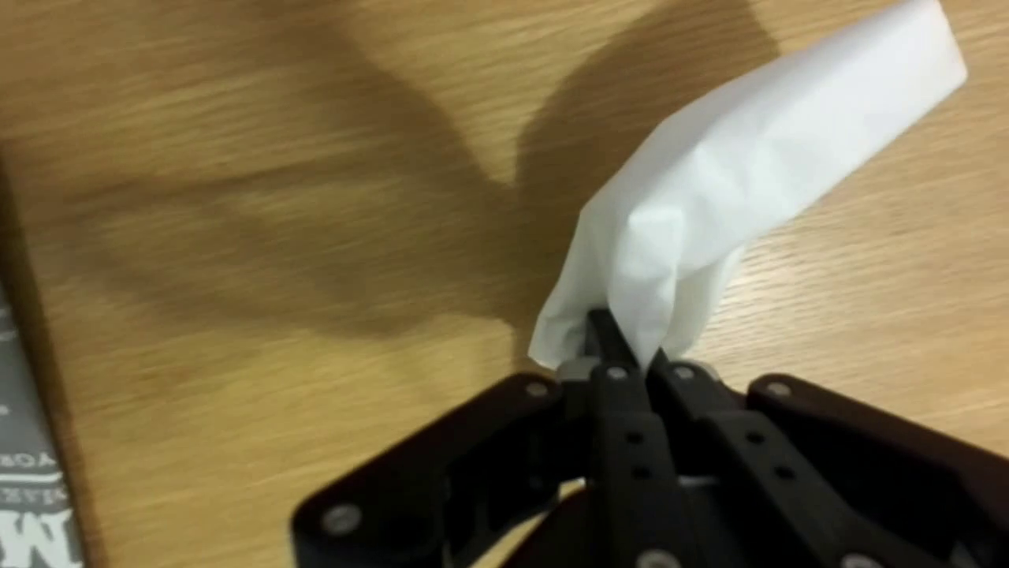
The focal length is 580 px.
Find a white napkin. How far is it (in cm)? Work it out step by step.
Pixel: (737, 162)
Edge pixels: (672, 115), (779, 225)
Apparent span = √((779 - 672)² + (225 - 115)²) = 153 px
Real span ≈ 3.6 cm
Depth = focal length · real span / apparent span = 580 · 3.6 / 153 = 13.6 cm
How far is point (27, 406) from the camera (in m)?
0.168
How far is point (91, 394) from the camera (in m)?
0.190
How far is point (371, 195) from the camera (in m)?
0.177
